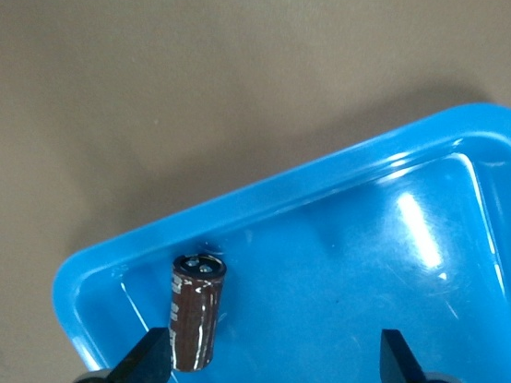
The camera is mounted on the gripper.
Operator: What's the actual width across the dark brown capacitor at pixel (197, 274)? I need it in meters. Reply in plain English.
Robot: A gripper closing on the dark brown capacitor at pixel (197, 274) needs an opening of about 0.024 meters.
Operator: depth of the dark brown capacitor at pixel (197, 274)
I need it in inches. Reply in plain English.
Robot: From where the picture was taken, the dark brown capacitor at pixel (197, 274) is about 7.4 inches away.
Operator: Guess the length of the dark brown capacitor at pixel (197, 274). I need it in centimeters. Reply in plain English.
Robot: The span of the dark brown capacitor at pixel (197, 274) along its longest direction is 6.5 centimeters.
